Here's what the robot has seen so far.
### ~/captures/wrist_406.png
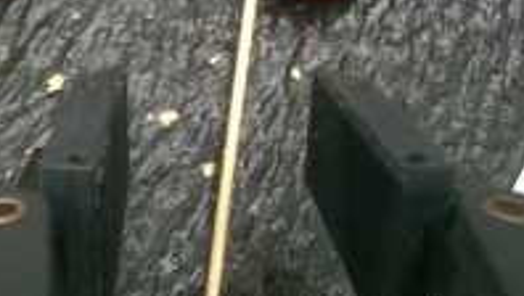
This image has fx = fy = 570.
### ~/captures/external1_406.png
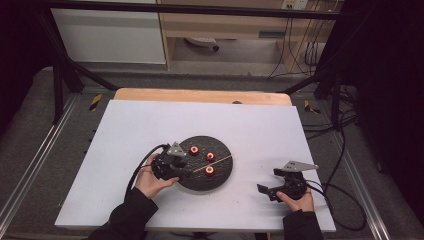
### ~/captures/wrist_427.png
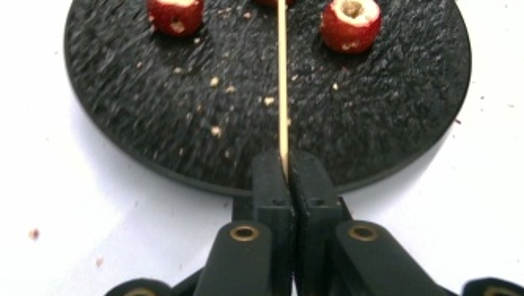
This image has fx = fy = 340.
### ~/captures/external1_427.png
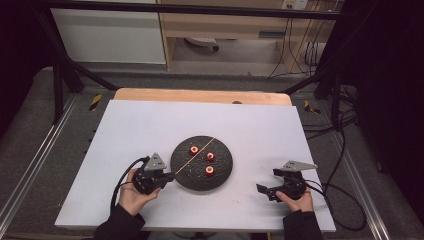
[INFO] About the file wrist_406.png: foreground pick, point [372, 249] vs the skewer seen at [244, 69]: point [372, 249]
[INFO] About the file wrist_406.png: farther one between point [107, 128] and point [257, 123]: point [257, 123]
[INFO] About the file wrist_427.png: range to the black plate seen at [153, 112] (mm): 155
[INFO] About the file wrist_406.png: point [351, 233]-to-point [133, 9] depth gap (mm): 59
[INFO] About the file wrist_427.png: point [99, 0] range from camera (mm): 183
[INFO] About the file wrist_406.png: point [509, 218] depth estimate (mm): 73
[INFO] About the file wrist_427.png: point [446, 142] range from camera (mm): 178
